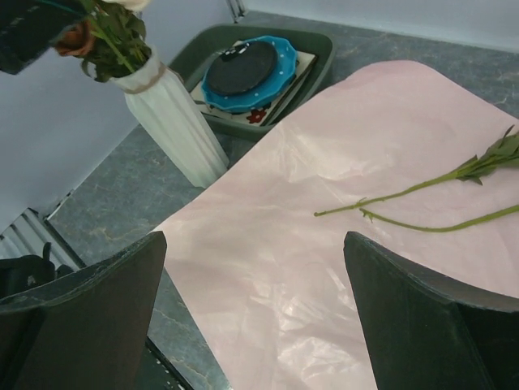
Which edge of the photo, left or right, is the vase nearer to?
left

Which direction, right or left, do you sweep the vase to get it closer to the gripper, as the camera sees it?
right

